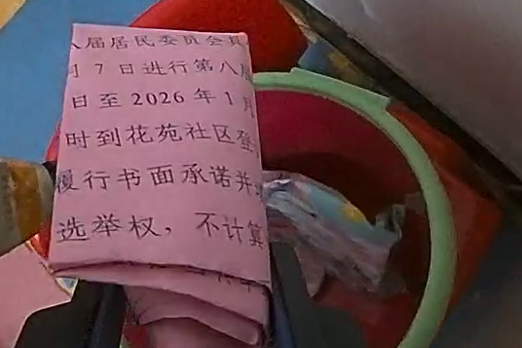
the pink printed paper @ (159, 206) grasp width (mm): 39
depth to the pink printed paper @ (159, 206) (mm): 109
